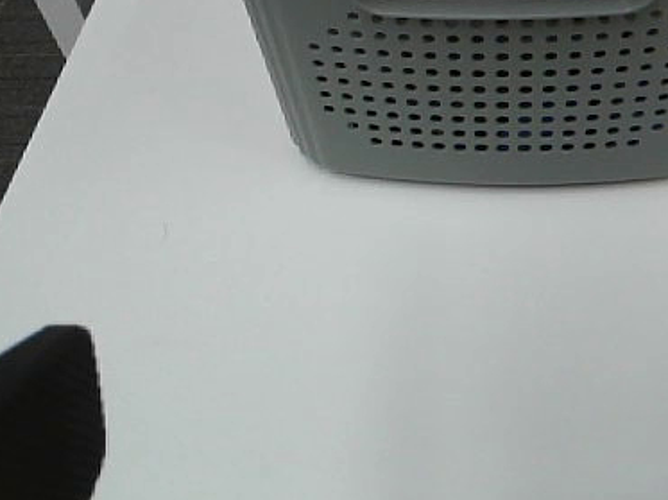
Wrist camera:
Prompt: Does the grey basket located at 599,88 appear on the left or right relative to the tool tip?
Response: Right.

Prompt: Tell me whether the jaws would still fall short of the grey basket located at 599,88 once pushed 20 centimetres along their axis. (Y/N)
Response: Y.

